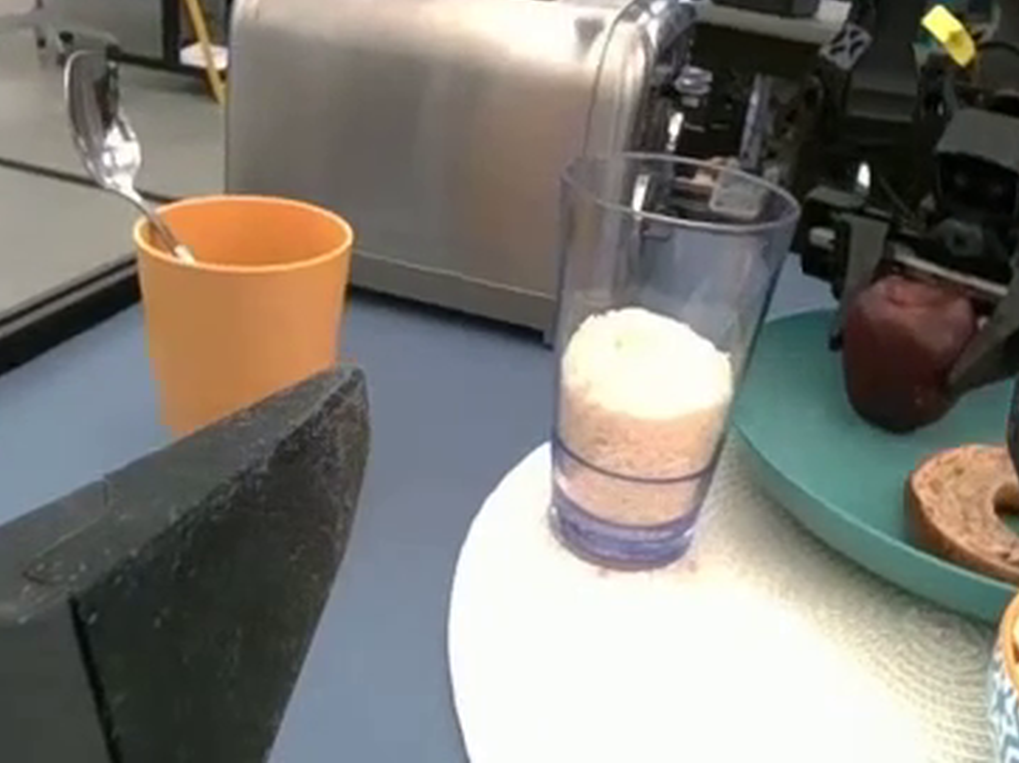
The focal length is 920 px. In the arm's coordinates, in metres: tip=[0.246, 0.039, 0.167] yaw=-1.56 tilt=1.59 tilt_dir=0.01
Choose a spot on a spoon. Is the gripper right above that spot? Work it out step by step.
Spoon: pixel (102, 142)
Spot straight below the gripper: below the picture
Offset right in the picture: about -0.194 m
Offset up in the picture: about 0.235 m
Picture right, in the arm's axes = (cos(yaw), sin(yaw)) = (cos(-1.56), sin(-1.56)) = (0.011, -1.000)
Picture up, in the arm's axes = (-sin(yaw), cos(yaw)) = (1.000, 0.011)
Move = offset right * picture right + offset up * picture up = -0.194 * (0.011, -1.000) + 0.235 * (1.000, 0.011) = (0.233, 0.197) m
New position = tip + move = (0.246, 0.039) + (0.233, 0.197) = (0.479, 0.236) m
Length of the move = sqrt(0.233^2 + 0.197^2) = 0.305 m
Lined up (within 0.02 m)? 0.305 >= 0.02, so no
